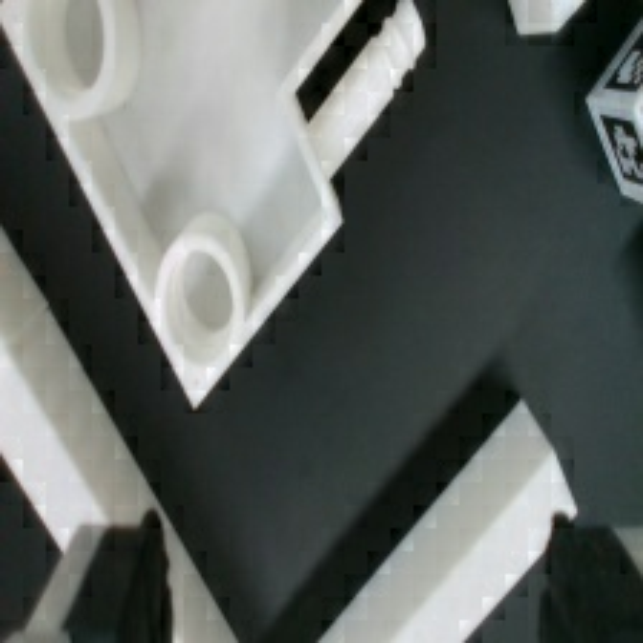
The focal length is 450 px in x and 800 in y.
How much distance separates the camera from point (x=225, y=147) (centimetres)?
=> Roughly 18.8 cm.
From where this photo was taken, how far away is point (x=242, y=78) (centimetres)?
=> Roughly 18.3 cm.
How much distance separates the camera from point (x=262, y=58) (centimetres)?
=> Roughly 18.2 cm.
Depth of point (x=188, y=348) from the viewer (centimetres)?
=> Roughly 17.9 cm.
